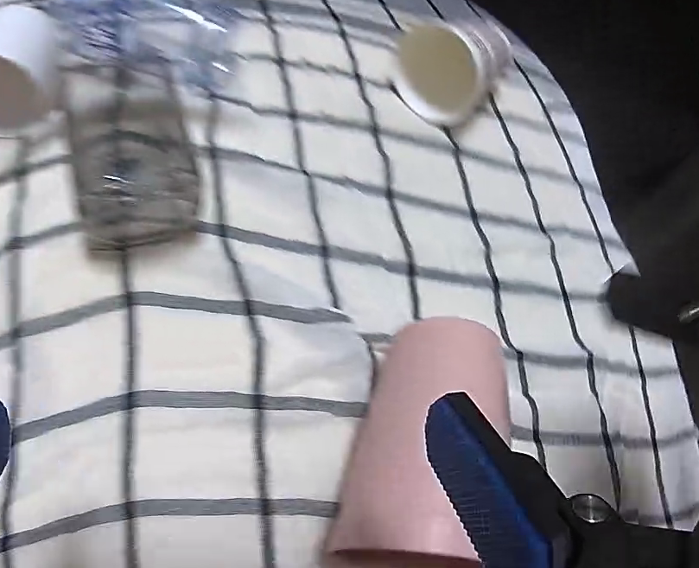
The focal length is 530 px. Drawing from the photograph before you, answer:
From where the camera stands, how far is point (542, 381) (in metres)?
0.314

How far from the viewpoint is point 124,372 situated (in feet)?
0.779

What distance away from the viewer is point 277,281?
11.33 inches

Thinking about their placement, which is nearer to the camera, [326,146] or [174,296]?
[174,296]

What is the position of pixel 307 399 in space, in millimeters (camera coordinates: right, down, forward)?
(-20, 58, 262)

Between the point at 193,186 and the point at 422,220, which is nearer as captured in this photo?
the point at 193,186

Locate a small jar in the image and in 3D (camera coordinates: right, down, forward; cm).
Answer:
[449,67], at (7.8, -15.1, 35.5)

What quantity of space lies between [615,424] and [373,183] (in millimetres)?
232

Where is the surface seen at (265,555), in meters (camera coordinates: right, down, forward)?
(-0.032, 0.125, 0.220)

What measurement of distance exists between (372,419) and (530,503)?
0.511ft

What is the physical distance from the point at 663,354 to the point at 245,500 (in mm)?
328

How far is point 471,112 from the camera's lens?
41.2 cm

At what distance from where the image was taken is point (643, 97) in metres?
0.662

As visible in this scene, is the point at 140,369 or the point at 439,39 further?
the point at 439,39

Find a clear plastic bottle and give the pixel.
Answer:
(130, 114)

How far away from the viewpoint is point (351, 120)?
364mm

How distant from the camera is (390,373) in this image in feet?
0.805

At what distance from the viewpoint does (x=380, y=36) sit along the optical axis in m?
0.425

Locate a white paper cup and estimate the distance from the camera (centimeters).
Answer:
(4,71), 22.8 centimeters

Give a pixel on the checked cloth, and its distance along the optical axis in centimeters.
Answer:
[190, 443], 23.3 centimeters

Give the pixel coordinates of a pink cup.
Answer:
(415, 451)

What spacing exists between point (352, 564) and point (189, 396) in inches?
4.56
